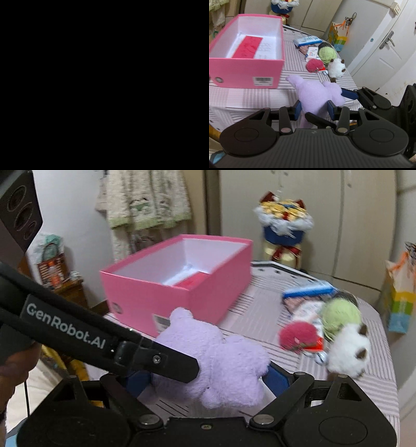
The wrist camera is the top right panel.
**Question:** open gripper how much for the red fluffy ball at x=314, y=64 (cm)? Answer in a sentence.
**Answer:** I'd say 6.8cm.

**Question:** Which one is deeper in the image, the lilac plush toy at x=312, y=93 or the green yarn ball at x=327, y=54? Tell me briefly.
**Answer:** the green yarn ball

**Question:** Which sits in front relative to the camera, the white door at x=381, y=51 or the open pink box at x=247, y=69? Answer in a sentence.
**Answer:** The open pink box is the nearer one.

